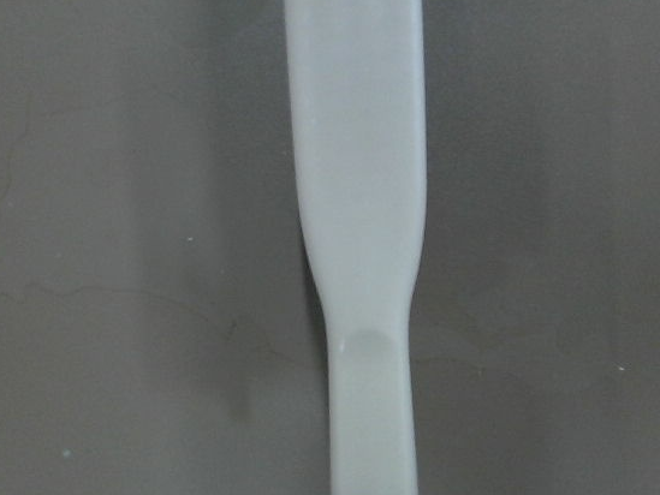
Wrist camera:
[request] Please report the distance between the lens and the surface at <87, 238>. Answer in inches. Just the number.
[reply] 9
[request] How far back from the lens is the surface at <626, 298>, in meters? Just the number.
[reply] 0.21
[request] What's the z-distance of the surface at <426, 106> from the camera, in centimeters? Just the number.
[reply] 21
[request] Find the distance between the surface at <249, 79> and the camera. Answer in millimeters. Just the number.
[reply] 212
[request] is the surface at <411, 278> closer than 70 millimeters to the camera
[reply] nope
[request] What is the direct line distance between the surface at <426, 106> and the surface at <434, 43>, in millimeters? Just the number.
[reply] 23
